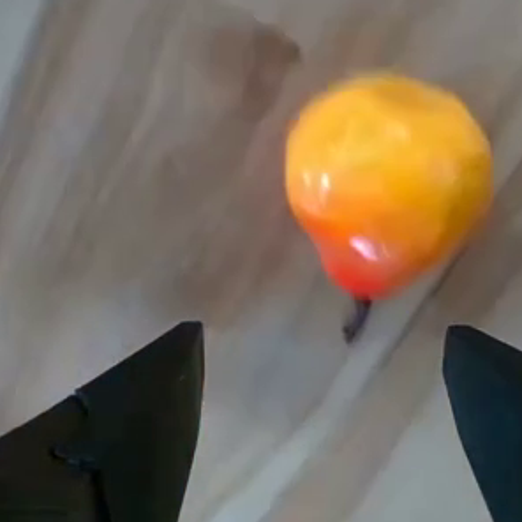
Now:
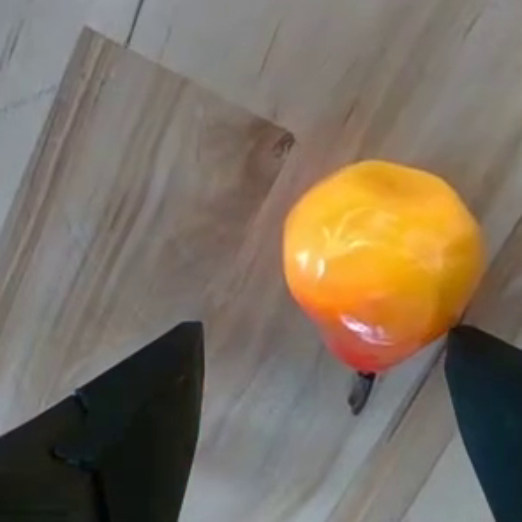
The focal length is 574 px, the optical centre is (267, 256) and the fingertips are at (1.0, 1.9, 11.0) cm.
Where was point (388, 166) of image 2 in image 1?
[401, 80]
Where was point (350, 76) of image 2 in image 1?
out of view
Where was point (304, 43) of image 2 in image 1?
out of view
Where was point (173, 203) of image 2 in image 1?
[171, 116]
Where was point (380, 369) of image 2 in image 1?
[377, 295]
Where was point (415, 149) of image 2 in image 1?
[428, 65]
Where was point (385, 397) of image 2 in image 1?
[380, 326]
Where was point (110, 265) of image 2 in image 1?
[102, 180]
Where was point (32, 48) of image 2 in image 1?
out of view
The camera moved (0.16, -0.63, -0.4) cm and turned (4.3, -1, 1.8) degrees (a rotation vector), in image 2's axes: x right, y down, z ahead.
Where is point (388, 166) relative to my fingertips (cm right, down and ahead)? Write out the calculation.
Same point in image 1: (401, 80)
Lens distortion: small
Corrected for the turn = (401, 80) rotated by (-4.3, 1, -1.8) degrees = (404, 121)
Shift in y = 121 - 166 = -45 px
Pixels from centre = 121 - 256 = -135 px
Depth = (focal length * move down - pixels from centre * move ahead) / shift = (574 * (-0.63) - (-135) * (-0.4)) / (-45) = (-361.62 - 54) / (-45) = -415.62 / (-45) = 9.2 cm
Right of the camera = (x - centre x) * depth / focal length = (388 - 267) * 9.2 / 574 = 1.9 cm
Down from the camera = (y - centre y) * depth / focal length = (166 - 256) * 9.2 / 574 = -1.4 cm
From the fingertips = (right, down, depth) - fingertips = (1.9, -1.4, 9.2) - (1.0, 1.9, 11.0) = (0.9, -3.3, -1.8) cm
Is that point where the fingertips would close? no
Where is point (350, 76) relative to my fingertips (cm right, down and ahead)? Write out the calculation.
Same point in image 1: out of view, so can't triangulate
Depth by eye: about 9.6 cm
Right of the camera = (x - centre x) * depth / focal length = (350 - 267) * 9.6 / 574 = 1.4 cm
Down from the camera = (y - centre y) * depth / focal length = (76 - 256) * 9.6 / 574 = -3.0 cm
From the fingertips = (right, down, depth) - fingertips = (1.4, -3.0, 9.6) - (1.0, 1.9, 11.0) = (0.4, -4.9, -1.4) cm
Is that point where the fingertips would close? no
